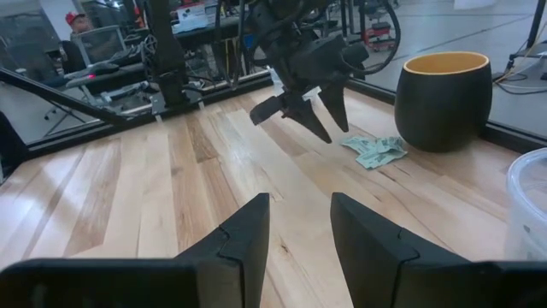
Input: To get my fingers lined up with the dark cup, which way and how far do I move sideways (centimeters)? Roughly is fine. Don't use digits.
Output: right by eighteen centimetres
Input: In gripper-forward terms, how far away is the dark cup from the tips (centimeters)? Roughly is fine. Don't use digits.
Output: twenty-one centimetres
